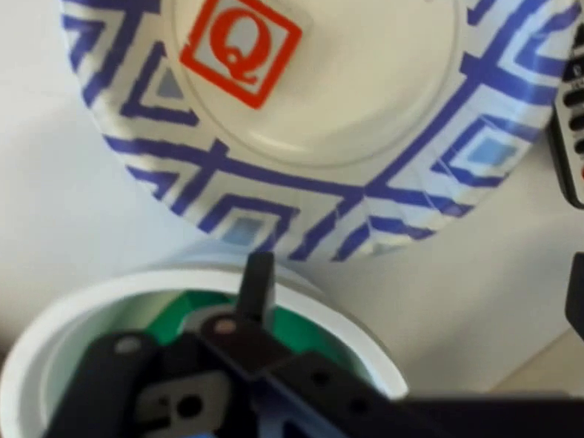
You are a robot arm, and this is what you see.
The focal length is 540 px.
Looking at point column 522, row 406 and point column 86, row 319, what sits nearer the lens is point column 522, row 406.
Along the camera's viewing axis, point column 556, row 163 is 18.9 centimetres out.
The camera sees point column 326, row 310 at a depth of 15.7 centimetres.
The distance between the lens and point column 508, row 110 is 16.7 centimetres.
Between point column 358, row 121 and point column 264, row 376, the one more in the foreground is point column 264, row 376.
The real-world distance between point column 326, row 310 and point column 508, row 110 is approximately 8.4 centimetres.
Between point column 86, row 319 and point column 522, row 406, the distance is 14.4 centimetres.
